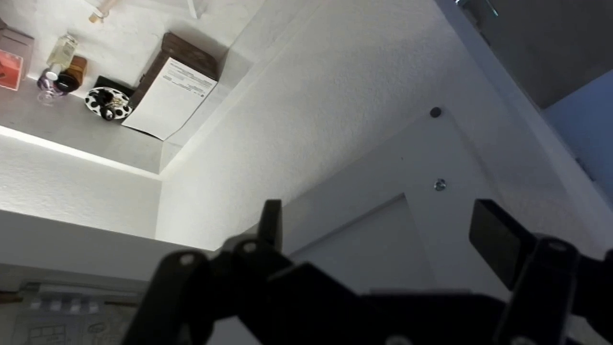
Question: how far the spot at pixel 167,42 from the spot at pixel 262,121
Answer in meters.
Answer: Around 0.296 meters, point to point.

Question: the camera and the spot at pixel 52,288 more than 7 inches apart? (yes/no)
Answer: Yes

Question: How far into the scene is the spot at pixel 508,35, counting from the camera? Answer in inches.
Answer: Looks like 76.2 inches.

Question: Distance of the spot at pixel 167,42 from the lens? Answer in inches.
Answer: Close to 28.3 inches.

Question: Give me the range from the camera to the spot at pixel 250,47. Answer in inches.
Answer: The camera is 28.2 inches from the spot at pixel 250,47.

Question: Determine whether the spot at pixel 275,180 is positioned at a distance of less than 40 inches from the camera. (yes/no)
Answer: Yes

